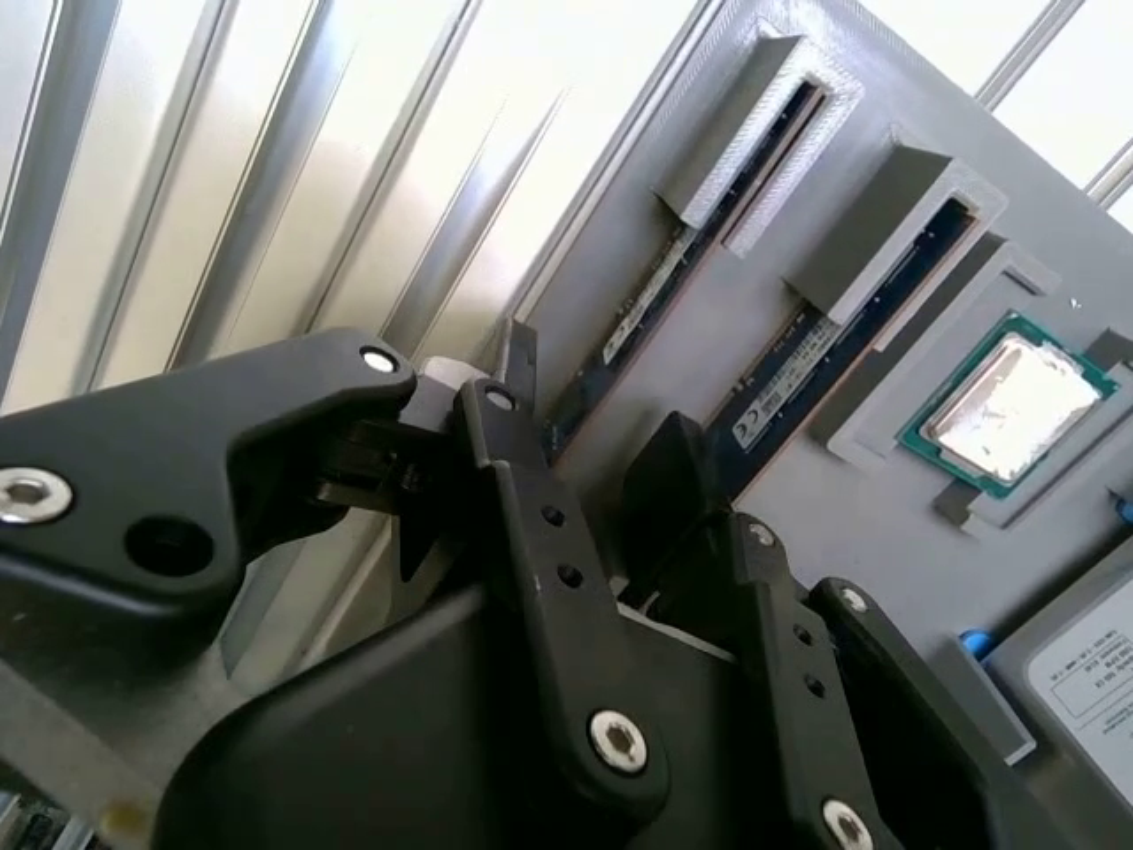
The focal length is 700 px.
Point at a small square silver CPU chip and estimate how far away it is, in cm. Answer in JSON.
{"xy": [1024, 394], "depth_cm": 15.8}
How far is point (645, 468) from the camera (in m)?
0.158
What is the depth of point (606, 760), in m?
0.060
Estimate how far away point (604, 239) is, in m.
0.154
